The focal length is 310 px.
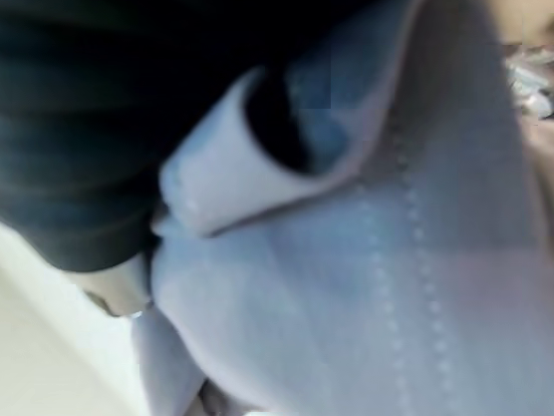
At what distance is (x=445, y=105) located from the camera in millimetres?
53

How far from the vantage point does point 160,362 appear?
3.38 inches

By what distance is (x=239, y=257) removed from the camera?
0.061 m

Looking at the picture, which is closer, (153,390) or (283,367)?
(283,367)

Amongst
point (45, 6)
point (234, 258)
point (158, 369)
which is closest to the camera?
point (45, 6)

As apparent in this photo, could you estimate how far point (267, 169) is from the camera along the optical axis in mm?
46

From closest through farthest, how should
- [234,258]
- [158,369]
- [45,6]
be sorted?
[45,6] < [234,258] < [158,369]

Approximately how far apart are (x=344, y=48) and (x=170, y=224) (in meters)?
0.045

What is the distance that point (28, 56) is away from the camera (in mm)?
42

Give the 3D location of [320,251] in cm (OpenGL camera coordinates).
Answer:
(0.8, -0.8, -5.8)

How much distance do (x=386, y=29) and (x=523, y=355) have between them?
2.17 inches

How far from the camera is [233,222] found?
60mm

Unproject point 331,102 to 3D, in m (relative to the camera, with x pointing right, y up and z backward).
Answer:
(0.008, 0.015, -0.049)

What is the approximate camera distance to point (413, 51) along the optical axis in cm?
5.2

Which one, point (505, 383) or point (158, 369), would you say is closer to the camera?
point (505, 383)

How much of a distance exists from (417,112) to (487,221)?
0.021m

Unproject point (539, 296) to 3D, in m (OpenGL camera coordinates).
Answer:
(0.043, -0.015, -0.054)

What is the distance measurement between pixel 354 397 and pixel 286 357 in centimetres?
1.5

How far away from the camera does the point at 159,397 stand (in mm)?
86

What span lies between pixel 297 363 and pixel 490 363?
33 mm

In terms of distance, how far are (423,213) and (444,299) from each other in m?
0.015

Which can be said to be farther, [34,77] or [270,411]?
[270,411]

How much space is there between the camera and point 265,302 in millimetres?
60
